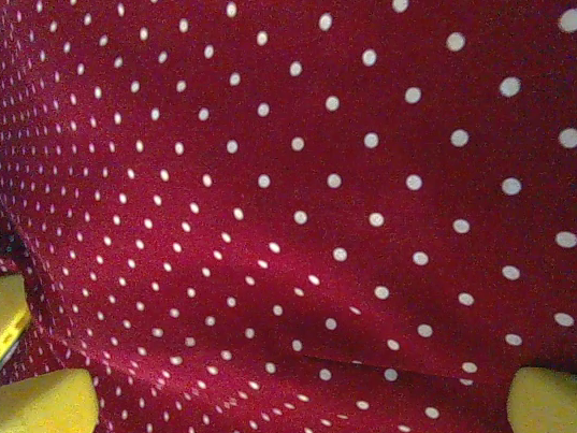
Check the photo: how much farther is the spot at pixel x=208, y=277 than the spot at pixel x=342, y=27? Approximately 1.7 inches
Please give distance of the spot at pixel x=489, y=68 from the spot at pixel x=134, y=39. Approximately 4.3 inches
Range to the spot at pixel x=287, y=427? Approximately 5.4 inches
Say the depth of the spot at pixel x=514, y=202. Approximately 3.2 inches
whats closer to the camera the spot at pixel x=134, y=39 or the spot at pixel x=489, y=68 The spot at pixel x=489, y=68
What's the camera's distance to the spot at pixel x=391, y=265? Approximately 3.8 inches
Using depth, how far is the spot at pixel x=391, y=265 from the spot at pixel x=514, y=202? Approximately 1.1 inches
